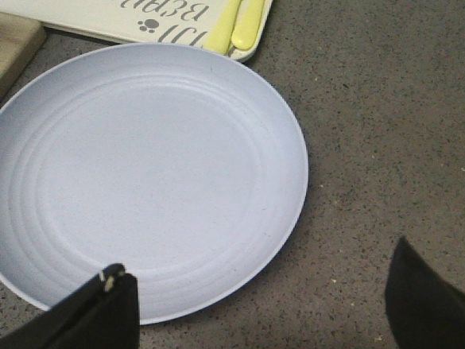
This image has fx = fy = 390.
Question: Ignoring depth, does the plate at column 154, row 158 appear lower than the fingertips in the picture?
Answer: No.

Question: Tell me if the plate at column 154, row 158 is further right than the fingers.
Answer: No.

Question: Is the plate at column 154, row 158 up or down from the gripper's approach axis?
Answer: Down.

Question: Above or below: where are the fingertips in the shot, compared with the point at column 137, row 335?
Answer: Above.

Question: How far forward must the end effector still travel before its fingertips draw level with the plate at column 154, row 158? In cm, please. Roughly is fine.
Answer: 20 centimeters.

